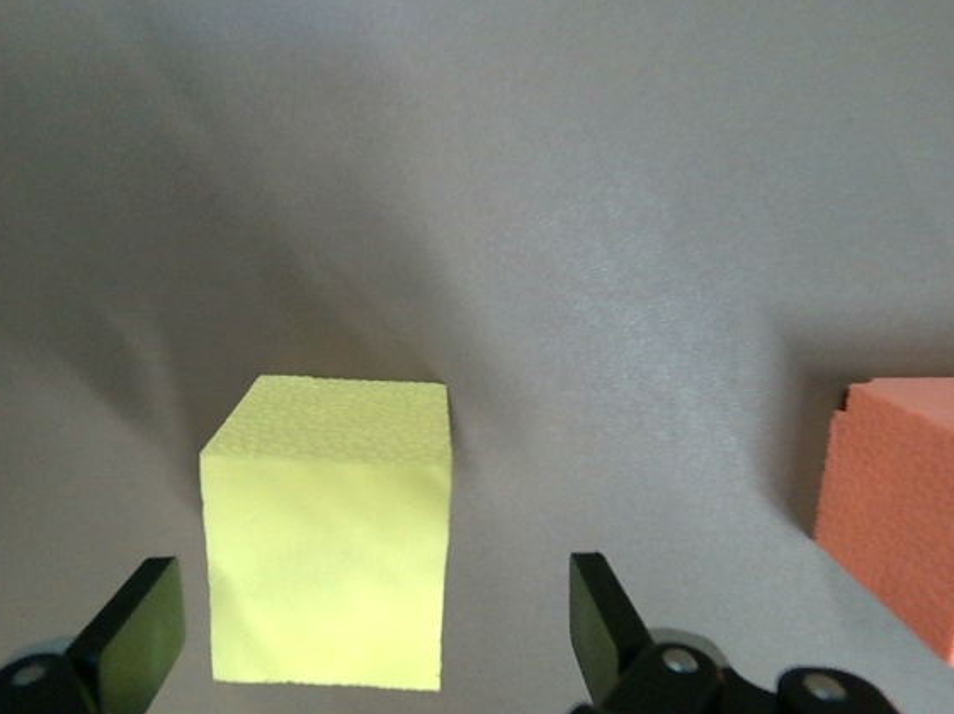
(1) Please tell me if, in the camera image, the end effector must shift up or down to be aimed at the yellow block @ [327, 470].
(A) down
(B) up
Solution: B
(2) how far left-right is the yellow block relative to the hand
No need to be exact.
Solution: left by 1 cm
